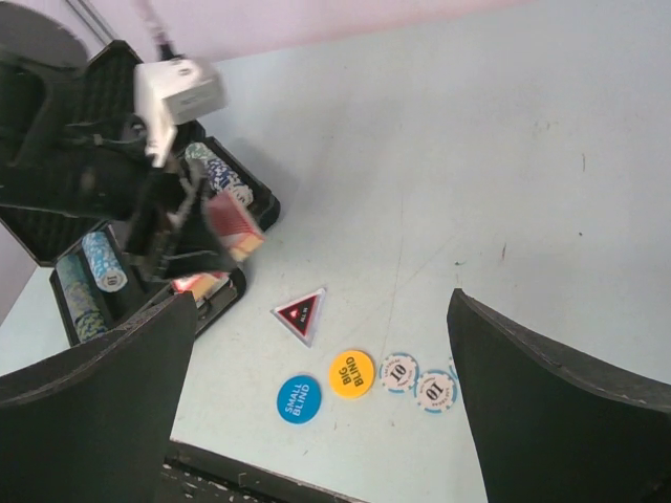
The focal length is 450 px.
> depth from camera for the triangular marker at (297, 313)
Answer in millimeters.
539 millimeters.
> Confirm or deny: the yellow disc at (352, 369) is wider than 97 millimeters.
No.
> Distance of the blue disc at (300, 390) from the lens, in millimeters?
485 millimeters.
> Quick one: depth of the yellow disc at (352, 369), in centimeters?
47.4 centimeters.
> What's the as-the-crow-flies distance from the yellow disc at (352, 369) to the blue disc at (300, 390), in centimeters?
6.2 centimeters.
